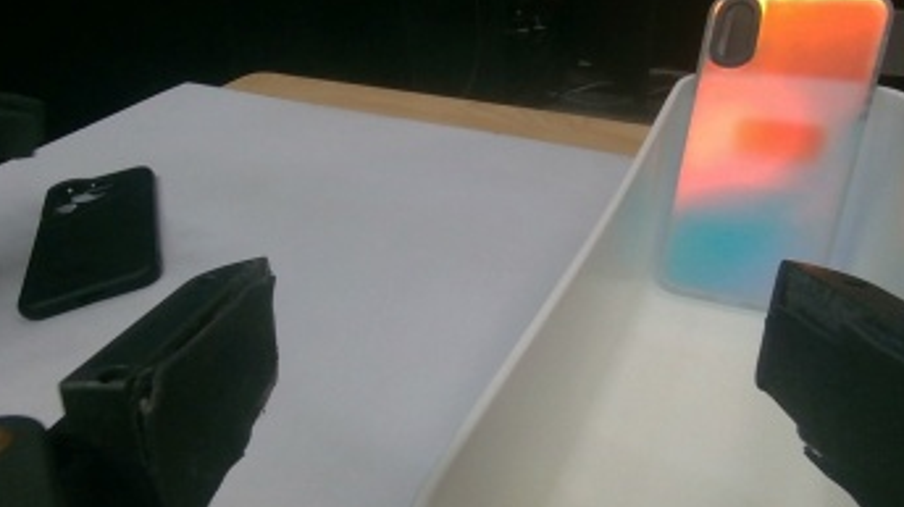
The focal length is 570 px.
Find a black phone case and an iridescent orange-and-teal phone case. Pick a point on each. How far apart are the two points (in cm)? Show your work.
Black phone case: pixel (88, 245), depth ≈ 37.0 cm
Iridescent orange-and-teal phone case: pixel (771, 140), depth ≈ 26.6 cm
Gap in the image plane ≈ 39.1 cm
Depth gap = 37.0 - 26.6 = 10.4 cm
Distance = √(gap in the image plane² + depth gap²) = √(39.1² + 10.4²) = 40.5 cm
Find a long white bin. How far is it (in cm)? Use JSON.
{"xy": [521, 376], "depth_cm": 15.1}
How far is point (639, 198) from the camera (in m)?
0.23
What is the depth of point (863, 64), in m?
0.25
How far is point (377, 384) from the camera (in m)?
0.27
